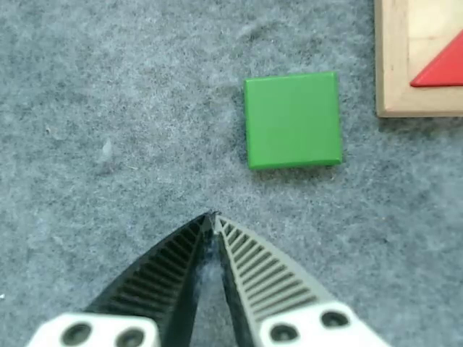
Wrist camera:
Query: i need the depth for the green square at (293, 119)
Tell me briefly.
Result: Relative to the camera, the green square at (293, 119) sits at a depth of 12 cm.
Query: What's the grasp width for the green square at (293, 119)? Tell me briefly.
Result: For the green square at (293, 119), the width is 3 cm.
